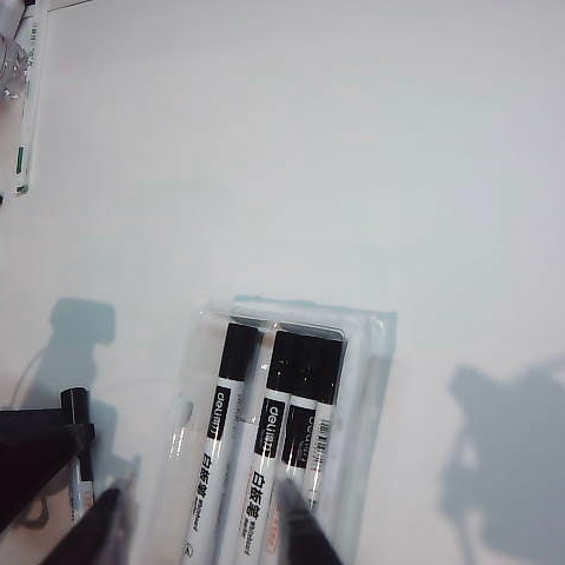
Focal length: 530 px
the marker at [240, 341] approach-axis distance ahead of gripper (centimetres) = 17.3
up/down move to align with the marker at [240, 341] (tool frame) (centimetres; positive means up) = -10.3
